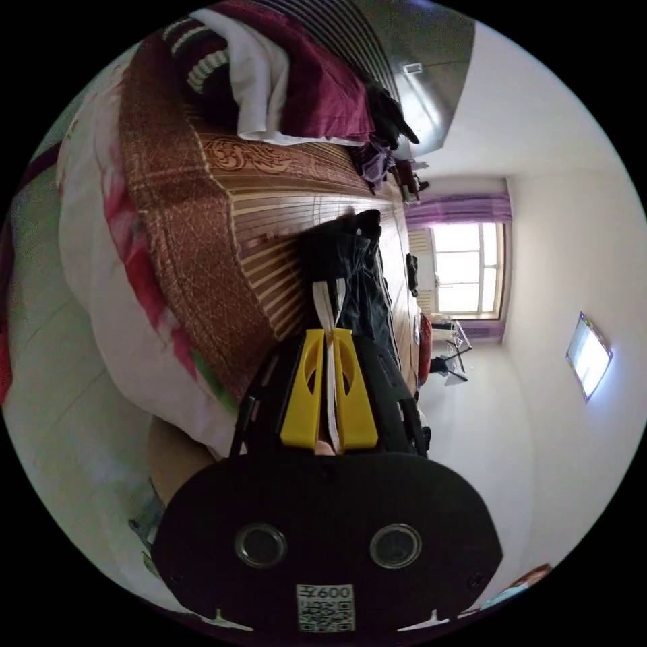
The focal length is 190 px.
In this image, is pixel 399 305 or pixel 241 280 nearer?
pixel 241 280

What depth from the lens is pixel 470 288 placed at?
18.011 ft

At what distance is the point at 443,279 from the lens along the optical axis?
19.042ft

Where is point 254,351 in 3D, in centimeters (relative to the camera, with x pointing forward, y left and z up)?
(25.2, 9.8, -2.9)

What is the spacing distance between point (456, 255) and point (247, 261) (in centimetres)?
702.4

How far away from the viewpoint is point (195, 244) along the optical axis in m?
0.161

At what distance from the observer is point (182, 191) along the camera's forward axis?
13.1 cm

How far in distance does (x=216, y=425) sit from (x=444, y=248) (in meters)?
6.997

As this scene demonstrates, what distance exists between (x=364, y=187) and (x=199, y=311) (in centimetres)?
90.4

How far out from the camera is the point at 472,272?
517.5cm

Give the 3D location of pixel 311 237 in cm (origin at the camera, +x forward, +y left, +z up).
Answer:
(32.9, 2.5, 17.2)

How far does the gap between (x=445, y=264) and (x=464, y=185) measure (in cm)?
268.4

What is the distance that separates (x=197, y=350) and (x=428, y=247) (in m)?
6.874

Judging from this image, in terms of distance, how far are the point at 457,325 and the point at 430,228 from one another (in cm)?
323.1

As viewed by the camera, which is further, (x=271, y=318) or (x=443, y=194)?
(x=443, y=194)

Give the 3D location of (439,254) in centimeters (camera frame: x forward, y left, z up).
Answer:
(539.1, -378.1, 252.5)

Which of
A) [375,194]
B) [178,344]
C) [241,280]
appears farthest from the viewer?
[375,194]

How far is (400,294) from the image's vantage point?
4.720 feet

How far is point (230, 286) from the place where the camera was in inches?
8.48

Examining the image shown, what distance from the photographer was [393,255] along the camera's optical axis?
1.236 metres

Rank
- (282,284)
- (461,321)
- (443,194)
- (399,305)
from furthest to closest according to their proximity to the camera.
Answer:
1. (461,321)
2. (443,194)
3. (399,305)
4. (282,284)

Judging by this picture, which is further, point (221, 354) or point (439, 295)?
point (439, 295)

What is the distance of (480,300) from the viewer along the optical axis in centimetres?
551.5
